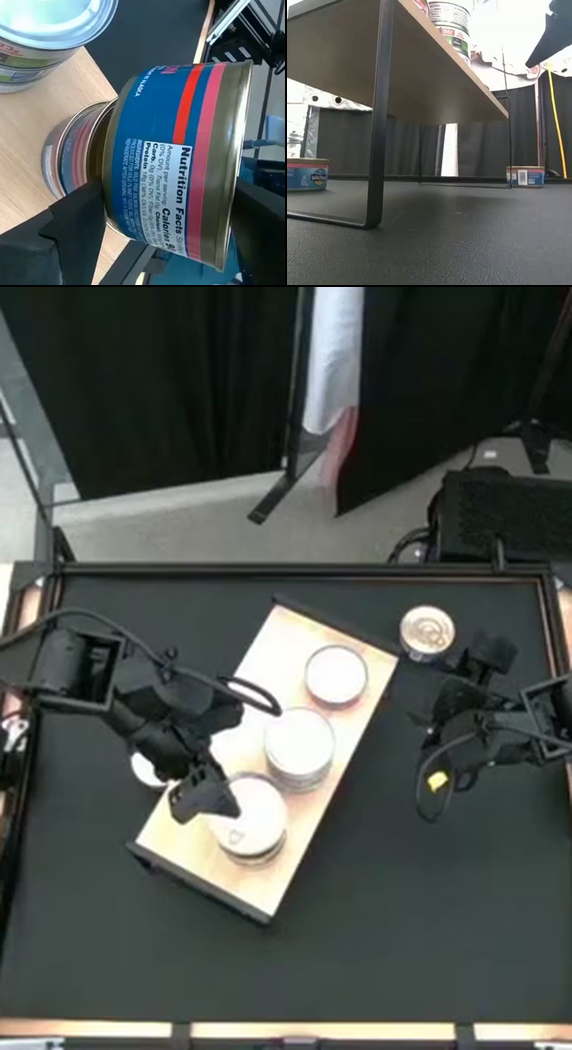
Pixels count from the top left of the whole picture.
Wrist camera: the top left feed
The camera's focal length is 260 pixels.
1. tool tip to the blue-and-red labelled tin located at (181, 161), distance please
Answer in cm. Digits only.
2.8
